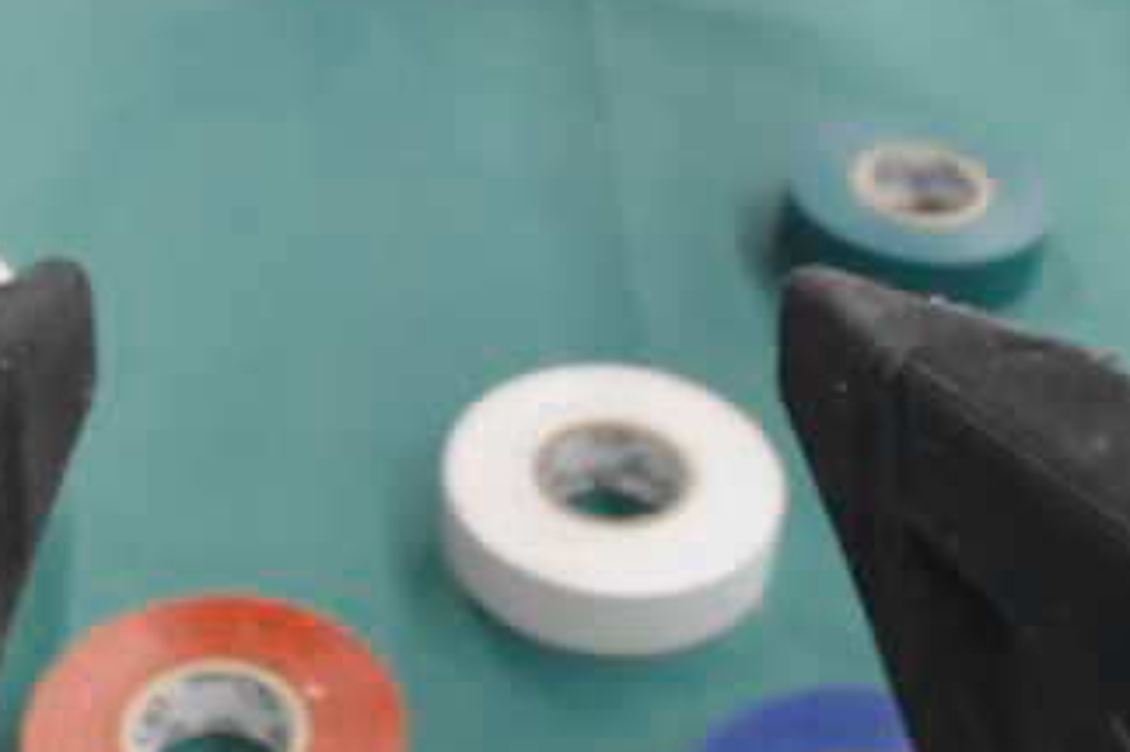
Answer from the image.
Query: Is the white roll more than 3.7 inches in width? Reply YES or NO.
Result: NO.
